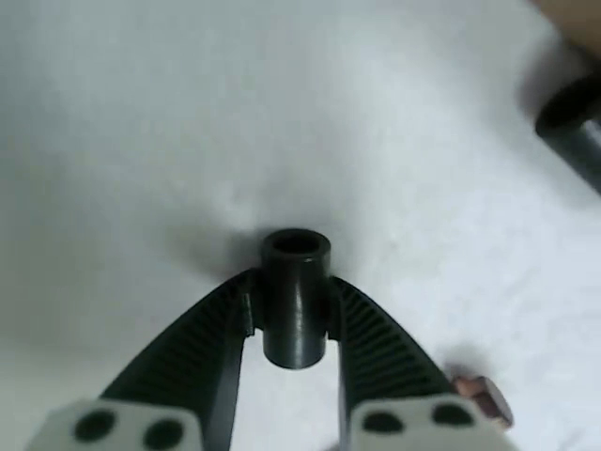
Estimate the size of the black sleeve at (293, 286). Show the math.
Actual span ≈ 4.6 cm
Opposite edges: (293, 228), (293, 369)
Span in the image = 369 - 228 = 141 px
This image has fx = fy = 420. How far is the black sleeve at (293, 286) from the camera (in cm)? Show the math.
Depth = focal length · actual span / span in the image = 420 · 4.6 / 141 = 13.7 cm
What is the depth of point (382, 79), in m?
0.130
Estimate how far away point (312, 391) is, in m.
0.181
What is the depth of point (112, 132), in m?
0.138
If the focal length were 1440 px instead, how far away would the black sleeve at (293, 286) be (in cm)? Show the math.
Depth = focal length · actual span / span in the image = 1440 · 4.6 / 141 = 47.0 cm
